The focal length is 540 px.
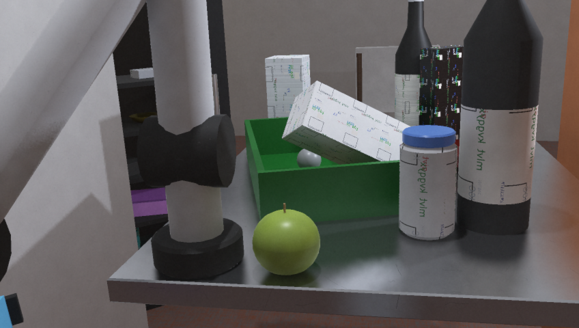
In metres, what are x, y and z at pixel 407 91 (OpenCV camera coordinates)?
(0.228, -0.140, 1.037)

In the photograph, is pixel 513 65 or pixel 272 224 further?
pixel 513 65

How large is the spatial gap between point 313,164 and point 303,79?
21.9cm

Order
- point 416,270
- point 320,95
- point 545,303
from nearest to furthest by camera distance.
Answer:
point 545,303
point 416,270
point 320,95

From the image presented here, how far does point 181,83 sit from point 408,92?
1.953 feet

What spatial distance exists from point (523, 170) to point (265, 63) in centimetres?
57.7

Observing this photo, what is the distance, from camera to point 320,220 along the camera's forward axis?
73.0cm

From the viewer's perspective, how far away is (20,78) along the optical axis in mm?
480

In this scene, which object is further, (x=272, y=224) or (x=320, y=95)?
(x=320, y=95)

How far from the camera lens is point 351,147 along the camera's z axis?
0.731 metres

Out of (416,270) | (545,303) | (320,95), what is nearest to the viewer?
(545,303)

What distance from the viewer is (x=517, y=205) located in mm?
652

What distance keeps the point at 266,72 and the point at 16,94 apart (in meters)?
0.642

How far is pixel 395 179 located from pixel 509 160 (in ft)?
0.494

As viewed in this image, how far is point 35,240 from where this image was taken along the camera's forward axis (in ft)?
3.351

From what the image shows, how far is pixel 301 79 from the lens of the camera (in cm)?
106.2

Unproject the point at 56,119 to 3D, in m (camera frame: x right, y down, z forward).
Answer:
(-0.214, -0.040, 0.494)

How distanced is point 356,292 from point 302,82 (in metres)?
0.596

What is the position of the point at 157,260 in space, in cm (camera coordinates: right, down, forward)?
(-14.6, 10.6, 59.6)

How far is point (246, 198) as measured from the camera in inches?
32.93

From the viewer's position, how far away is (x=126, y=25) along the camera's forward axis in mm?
520

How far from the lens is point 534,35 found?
0.605m
